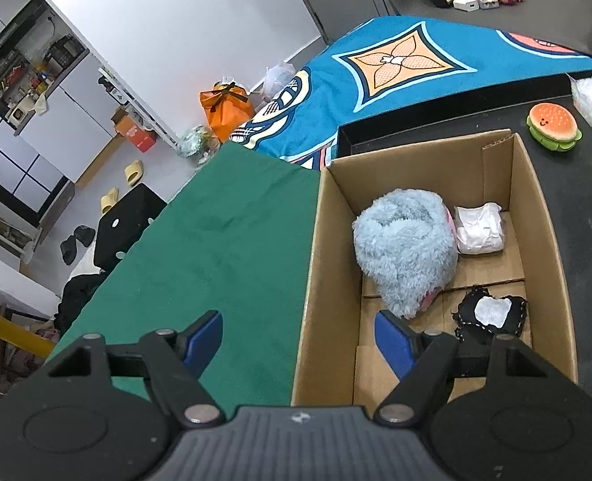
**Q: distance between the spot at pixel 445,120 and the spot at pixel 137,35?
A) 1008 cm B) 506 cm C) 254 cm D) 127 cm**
D

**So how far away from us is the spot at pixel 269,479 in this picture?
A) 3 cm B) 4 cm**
B

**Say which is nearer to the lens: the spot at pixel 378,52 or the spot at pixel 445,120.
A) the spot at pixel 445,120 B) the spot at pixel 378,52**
A

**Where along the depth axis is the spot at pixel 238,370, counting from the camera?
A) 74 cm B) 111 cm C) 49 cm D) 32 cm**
D

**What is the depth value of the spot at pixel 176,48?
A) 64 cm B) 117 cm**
B

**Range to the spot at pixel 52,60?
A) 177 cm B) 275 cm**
A

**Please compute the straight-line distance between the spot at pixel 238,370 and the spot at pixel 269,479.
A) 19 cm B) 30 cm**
B

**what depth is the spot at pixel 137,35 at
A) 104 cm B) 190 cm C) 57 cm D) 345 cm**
A

